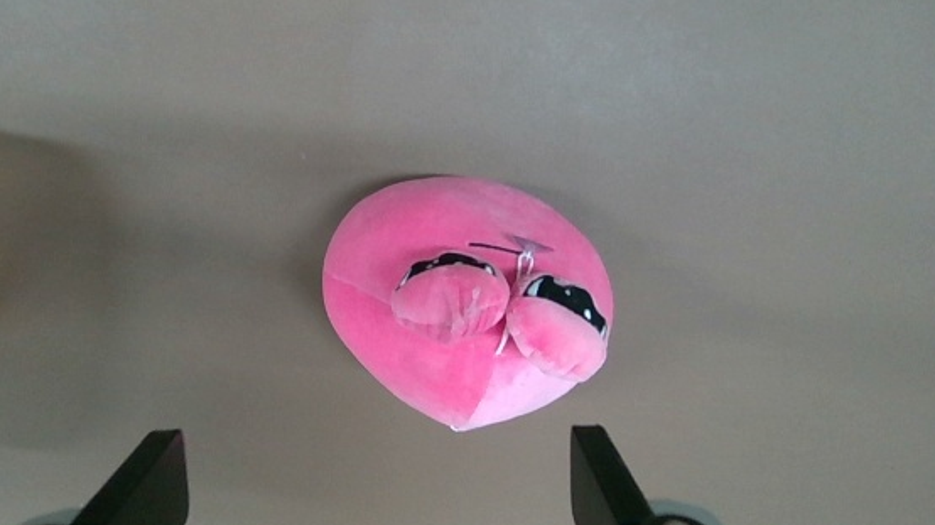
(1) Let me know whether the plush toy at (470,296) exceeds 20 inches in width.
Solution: no
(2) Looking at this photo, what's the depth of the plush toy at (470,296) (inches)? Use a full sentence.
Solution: The estimated depth of the plush toy at (470,296) from the camera is 11.8 inches.
